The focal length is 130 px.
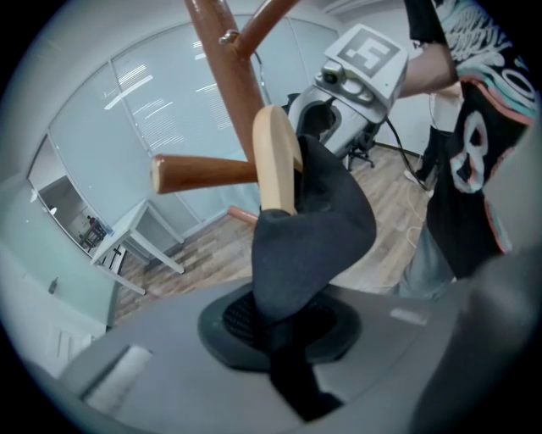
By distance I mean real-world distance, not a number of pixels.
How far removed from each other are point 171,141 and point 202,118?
1.356 ft

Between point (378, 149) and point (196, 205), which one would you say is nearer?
point (196, 205)

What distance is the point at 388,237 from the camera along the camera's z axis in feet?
2.881

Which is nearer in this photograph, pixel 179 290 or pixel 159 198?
pixel 179 290

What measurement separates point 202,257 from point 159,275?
2.455 feet

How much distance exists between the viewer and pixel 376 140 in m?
2.220

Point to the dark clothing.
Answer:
(314, 228)

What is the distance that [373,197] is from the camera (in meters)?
1.234

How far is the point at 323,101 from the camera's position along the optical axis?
12.7cm

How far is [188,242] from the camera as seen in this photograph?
1.543 metres

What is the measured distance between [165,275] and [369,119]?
203.6 cm

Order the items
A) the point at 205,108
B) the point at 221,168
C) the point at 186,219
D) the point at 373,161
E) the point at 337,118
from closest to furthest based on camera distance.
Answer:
1. the point at 221,168
2. the point at 337,118
3. the point at 205,108
4. the point at 186,219
5. the point at 373,161

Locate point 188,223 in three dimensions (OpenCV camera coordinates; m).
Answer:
(-1.152, 0.133, 1.564)

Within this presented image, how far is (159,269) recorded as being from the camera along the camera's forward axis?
1.308m

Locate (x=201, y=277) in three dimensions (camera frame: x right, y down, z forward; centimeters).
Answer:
(-71.8, 65.0, 112.3)

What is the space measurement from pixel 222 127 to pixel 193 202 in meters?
0.969

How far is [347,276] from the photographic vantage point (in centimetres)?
80.3

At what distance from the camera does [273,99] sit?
130.5 cm
